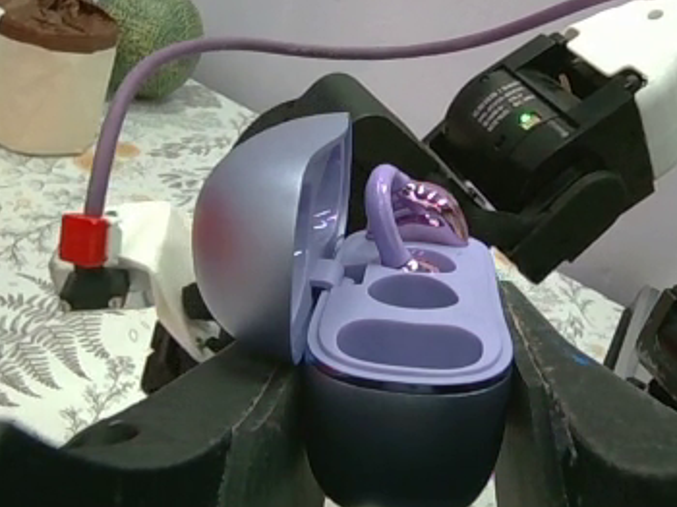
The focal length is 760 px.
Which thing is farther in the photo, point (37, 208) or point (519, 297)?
point (37, 208)

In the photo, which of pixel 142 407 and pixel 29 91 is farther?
pixel 29 91

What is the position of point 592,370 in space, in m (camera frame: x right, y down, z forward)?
(0.032, 0.015, 0.094)

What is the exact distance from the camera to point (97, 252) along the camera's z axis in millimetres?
299

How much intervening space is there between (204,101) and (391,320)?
2.690 ft

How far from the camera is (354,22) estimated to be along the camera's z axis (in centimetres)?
84.5

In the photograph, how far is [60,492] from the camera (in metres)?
0.045

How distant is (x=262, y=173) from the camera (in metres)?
0.100

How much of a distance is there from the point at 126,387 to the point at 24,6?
34.5 centimetres

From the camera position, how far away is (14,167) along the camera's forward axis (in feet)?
2.149

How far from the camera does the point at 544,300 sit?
72.4 cm

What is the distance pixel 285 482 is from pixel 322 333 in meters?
0.019

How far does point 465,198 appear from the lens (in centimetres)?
29.1

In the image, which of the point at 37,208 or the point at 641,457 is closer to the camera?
the point at 641,457

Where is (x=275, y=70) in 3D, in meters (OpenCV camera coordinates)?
(-0.074, -0.221, 0.915)

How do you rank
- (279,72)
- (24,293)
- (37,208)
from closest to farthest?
(24,293), (37,208), (279,72)

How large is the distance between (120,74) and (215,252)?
2.426ft

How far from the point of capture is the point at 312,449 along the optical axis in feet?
0.334

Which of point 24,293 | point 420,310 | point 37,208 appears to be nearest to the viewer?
point 420,310

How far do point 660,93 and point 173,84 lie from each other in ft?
2.041

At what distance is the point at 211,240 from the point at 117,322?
45.5cm

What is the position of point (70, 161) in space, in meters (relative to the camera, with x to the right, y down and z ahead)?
(-0.233, -0.082, 0.686)

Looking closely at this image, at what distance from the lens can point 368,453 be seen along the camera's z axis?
0.093 meters
